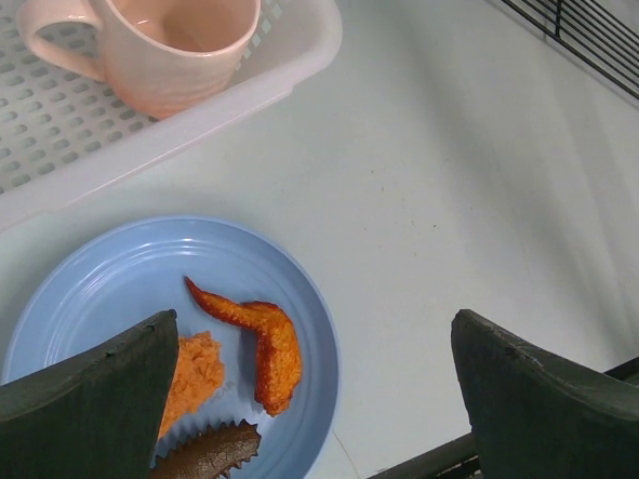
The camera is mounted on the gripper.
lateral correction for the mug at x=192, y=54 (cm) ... 6.5 to the left
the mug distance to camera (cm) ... 24.5
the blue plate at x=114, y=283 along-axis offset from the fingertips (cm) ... 9.3
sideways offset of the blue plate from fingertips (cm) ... 12.6 to the left
